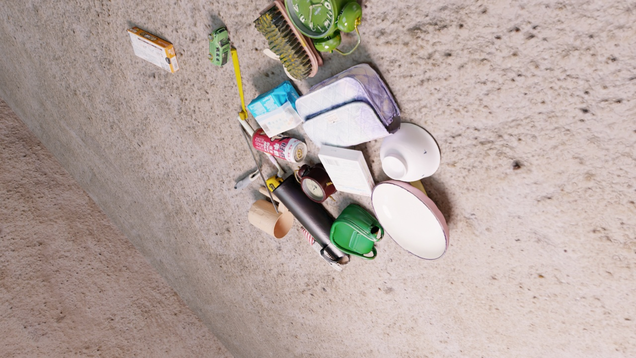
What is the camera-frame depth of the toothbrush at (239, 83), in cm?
105.7
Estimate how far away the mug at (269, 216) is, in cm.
128.0
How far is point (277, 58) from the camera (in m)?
0.865
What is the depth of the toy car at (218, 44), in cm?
98.9
